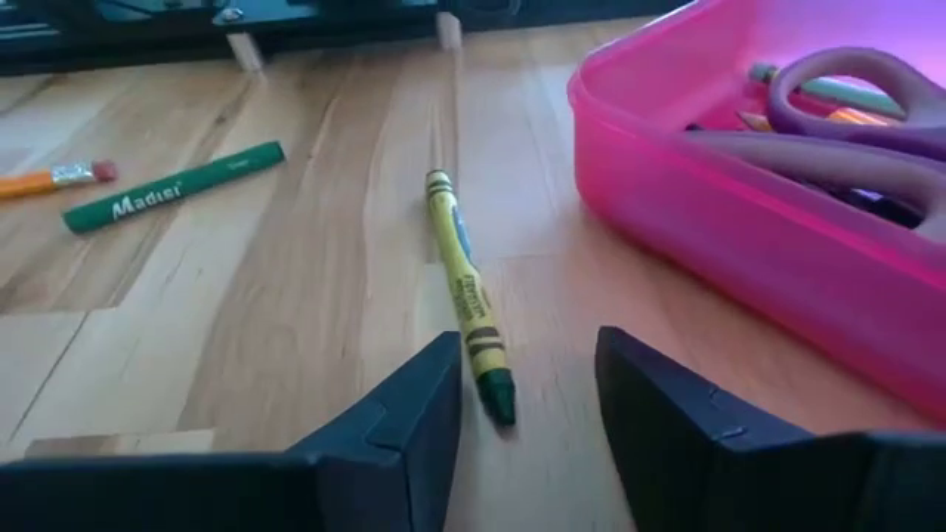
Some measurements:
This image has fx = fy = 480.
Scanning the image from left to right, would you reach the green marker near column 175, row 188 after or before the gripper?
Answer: Before
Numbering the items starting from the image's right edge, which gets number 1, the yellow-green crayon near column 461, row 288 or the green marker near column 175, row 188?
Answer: The yellow-green crayon
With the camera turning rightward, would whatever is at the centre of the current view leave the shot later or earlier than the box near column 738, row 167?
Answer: Earlier
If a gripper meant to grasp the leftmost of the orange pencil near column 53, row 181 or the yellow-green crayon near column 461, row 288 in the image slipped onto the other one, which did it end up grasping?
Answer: The yellow-green crayon
